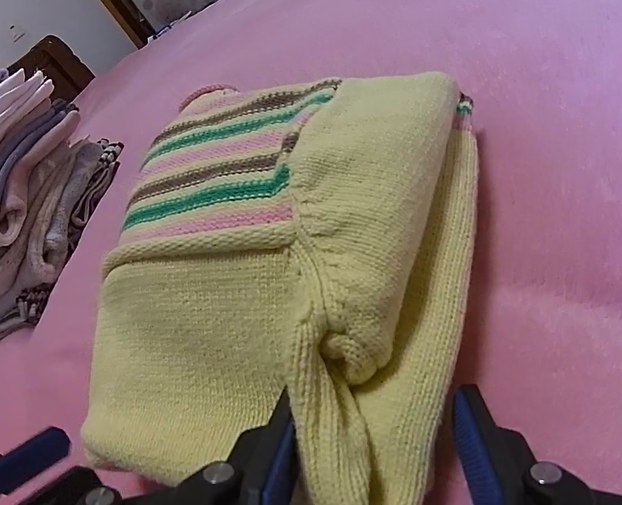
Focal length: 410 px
### What's the camera depth reading for the point at (125, 336)? Report lengths in centimeters.
14.7cm.

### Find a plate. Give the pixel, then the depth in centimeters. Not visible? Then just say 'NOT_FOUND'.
NOT_FOUND

### Find any sweater. Give the pixel, then the depth in centimeters. Not visible? Then just say 'NOT_FOUND'.
(205, 309), 13.0cm

